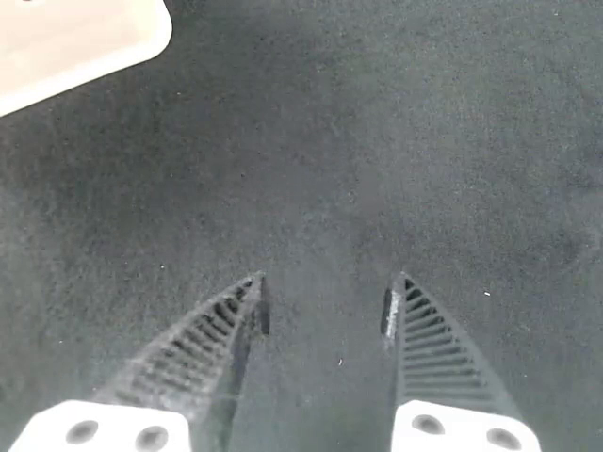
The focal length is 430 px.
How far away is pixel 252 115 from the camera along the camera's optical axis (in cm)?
21.2

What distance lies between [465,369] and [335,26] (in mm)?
180

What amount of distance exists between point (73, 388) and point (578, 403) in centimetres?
23.0

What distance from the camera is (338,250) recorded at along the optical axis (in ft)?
0.668

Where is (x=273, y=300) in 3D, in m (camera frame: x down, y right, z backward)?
(0.038, -0.010, -0.200)

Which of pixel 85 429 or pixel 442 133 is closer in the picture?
pixel 85 429

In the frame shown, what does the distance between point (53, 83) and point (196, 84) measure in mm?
69

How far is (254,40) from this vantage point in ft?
0.713

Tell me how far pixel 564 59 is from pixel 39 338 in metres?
0.288

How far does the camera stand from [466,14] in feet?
0.715

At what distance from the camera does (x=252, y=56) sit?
0.709 ft

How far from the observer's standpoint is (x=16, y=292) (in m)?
0.201

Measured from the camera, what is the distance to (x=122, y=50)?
0.212 metres

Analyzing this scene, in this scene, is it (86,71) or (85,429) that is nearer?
(85,429)

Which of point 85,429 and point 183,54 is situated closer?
point 85,429

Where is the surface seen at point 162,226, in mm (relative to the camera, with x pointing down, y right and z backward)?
(3, -64, -205)

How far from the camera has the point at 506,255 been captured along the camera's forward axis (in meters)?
0.204

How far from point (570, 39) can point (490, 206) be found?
9.7cm

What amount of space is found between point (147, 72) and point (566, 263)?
8.82 inches

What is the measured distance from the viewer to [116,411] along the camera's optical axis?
8.1cm

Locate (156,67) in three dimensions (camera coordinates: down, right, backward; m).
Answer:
(-0.077, -0.070, -0.216)
